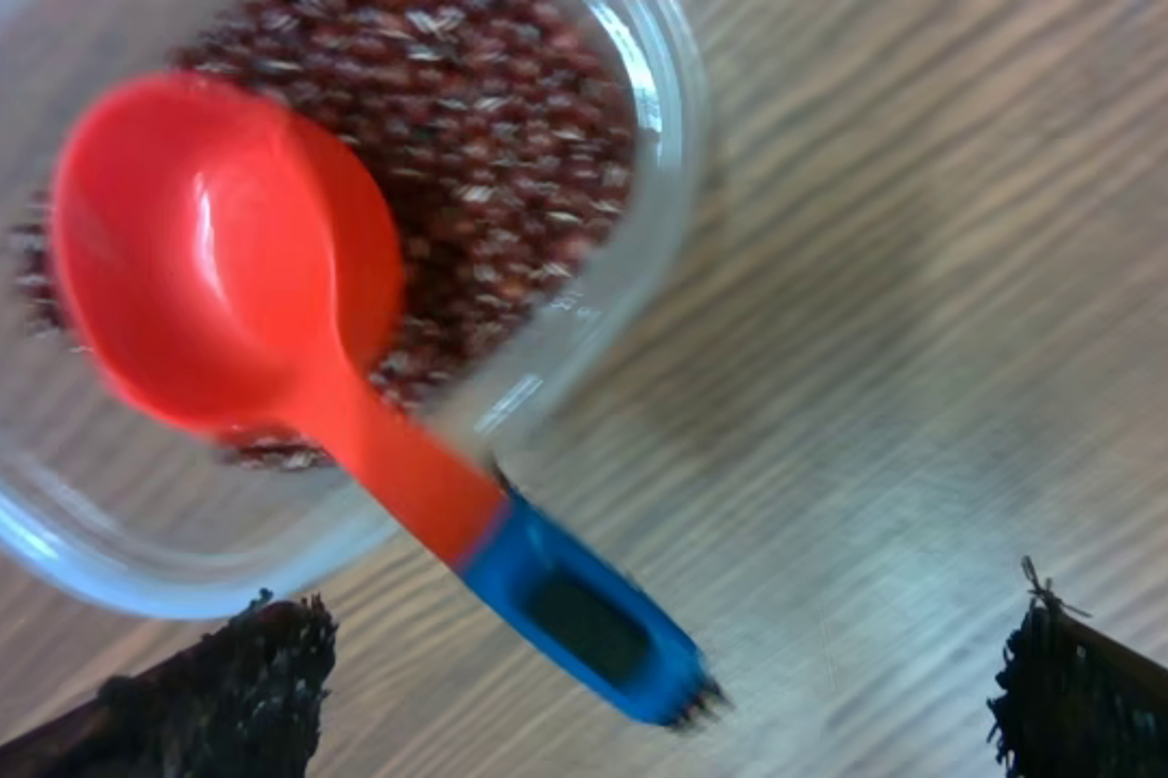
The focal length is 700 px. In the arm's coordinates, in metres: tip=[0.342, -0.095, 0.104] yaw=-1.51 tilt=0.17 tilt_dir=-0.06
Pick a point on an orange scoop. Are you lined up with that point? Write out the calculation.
Orange scoop: at (228, 269)
Going straight down, the gripper lands at: (669, 408)
Offset right in the image ≈ -0.089 m
Offset up in the image ≈ 0.045 m
Image right, in the arm's axes = (cos(yaw), sin(yaw)) = (cos(-1.51), sin(-1.51)) = (0.061, -0.998)
Image up, in the arm's axes = (-sin(yaw), cos(yaw)) = (0.998, 0.061)
Move = offset right × image right + offset up × image up = -0.089 × (0.061, -0.998) + 0.045 × (0.998, 0.061) = (0.039, 0.092) m
Goal = tip + move = (0.342, -0.095) + (0.039, 0.092) = (0.381, -0.003) m
Length of the move = √(0.039² + 0.092²) = 0.100 m
Lined up (within 0.02 m)? 0.100 ≥ 0.02, so no
